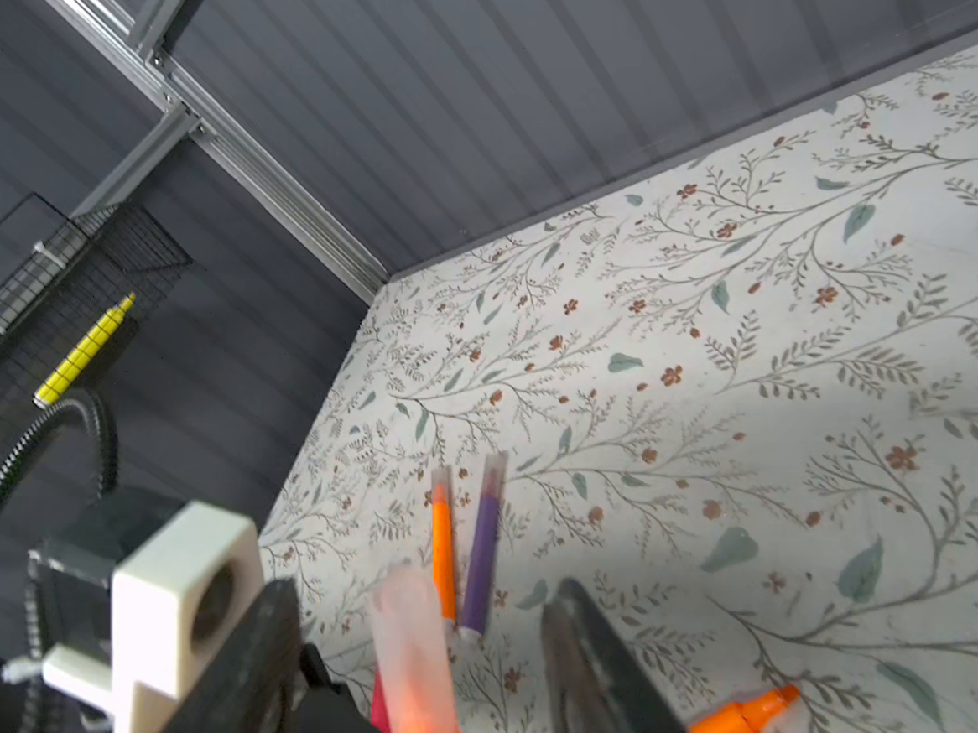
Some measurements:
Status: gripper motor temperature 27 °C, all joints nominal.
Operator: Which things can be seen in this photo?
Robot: Markers, gripper fingers, wire basket, floral surface, grey panels, metal frame
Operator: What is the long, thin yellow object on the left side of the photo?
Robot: It looks like a yellow marker or highlighter.
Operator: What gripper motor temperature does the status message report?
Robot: The gripper motor temperature is reported as 27 °C.
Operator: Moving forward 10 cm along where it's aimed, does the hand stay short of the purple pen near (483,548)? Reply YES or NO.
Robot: YES
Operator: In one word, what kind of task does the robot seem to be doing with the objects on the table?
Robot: Sorting
